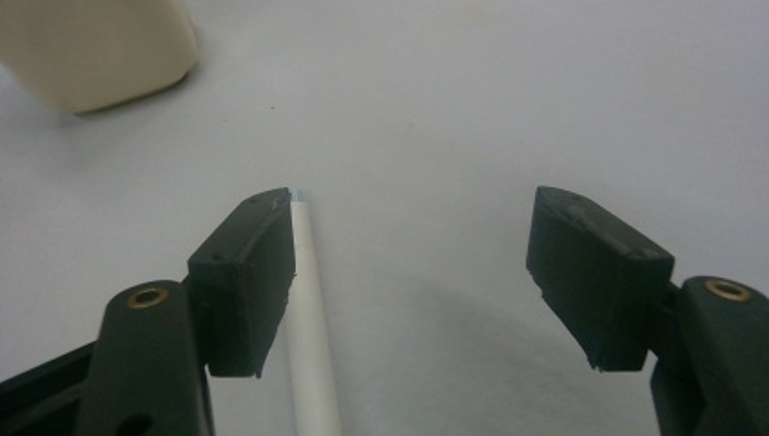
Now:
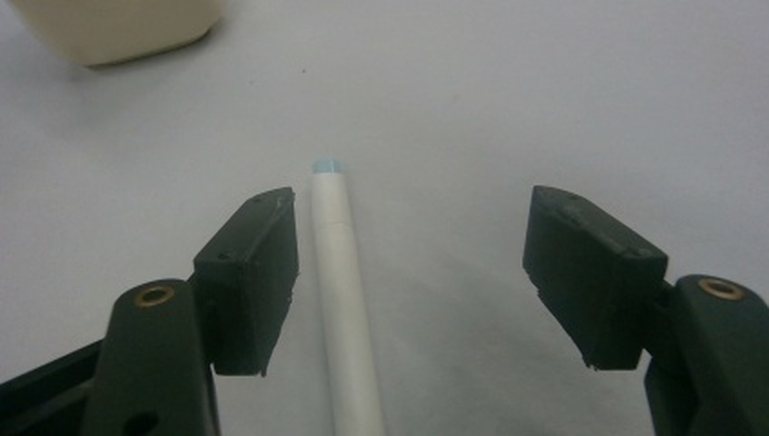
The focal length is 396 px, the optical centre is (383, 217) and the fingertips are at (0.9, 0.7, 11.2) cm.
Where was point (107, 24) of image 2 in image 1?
[92, 76]
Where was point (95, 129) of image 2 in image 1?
[82, 172]
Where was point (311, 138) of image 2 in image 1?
[278, 170]
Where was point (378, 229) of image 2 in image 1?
[341, 252]
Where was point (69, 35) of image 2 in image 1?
[57, 88]
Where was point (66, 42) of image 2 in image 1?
[54, 93]
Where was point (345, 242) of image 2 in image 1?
[308, 265]
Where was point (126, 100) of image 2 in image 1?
[110, 143]
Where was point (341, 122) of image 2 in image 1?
[307, 154]
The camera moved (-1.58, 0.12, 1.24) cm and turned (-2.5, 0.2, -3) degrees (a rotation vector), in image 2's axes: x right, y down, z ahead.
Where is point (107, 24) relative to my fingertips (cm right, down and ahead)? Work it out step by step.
In image 1: (92, 76)
Lens distortion: small
Without the rotation = (92, 76) rotated by (2.5, -0.2, 3) degrees = (93, 40)
Disparity in y = 40 - 24 = 16 px
Pixels from centre = 40 - 217 = -177 px
Depth = (focal length * move down - pixels from centre * move ahead) / disparity = (396 * 0.12 - (-177) * 1.24) / 16 = (47.52 - (-219.48)) / 16 = 267 / 16 = 16.7 cm
Right of the camera: about -11.8 cm
Down from the camera: about -8.2 cm
Offset = (right, down, depth) - fingertips = (-11.8, -8.2, 16.7) - (0.9, 0.7, 11.2) = (-12.7, -8.9, 5.5) cm
Between the fingers? no
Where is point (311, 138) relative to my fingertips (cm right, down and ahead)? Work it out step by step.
In image 1: (278, 170)
Lens distortion: small
Without the rotation = (278, 170) rotated by (2.5, -0.2, 3) degrees = (279, 147)
Disparity in x = 279 - 311 = -32 px
Pixels from centre = 279 - 383 = -104 px
Depth = (focal length * move right - pixels from centre * move ahead) / disparity = (396 * (-1.58) - (-104) * 1.24) / (-32) = (-625.68 - (-128.96)) / (-32) = -496.72 / (-32) = 15.5 cm
Right of the camera = (x - centre x) * depth / focal length = (311 - 383) * 15.5 / 396 = -2.8 cm
Down from the camera = (y - centre y) * depth / focal length = (138 - 217) * 15.5 / 396 = -3.1 cm
Offset = (right, down, depth) - fingertips = (-2.8, -3.1, 15.5) - (0.9, 0.7, 11.2) = (-3.7, -3.8, 4.3) cm
Between the fingers? no
